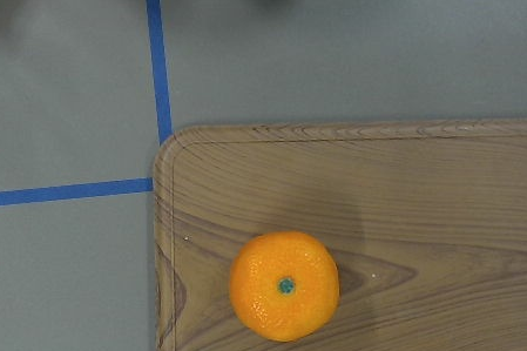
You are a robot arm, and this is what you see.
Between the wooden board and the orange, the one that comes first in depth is the orange.
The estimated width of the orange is 6.7 cm.
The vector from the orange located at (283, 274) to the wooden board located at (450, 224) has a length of 14.0 cm.
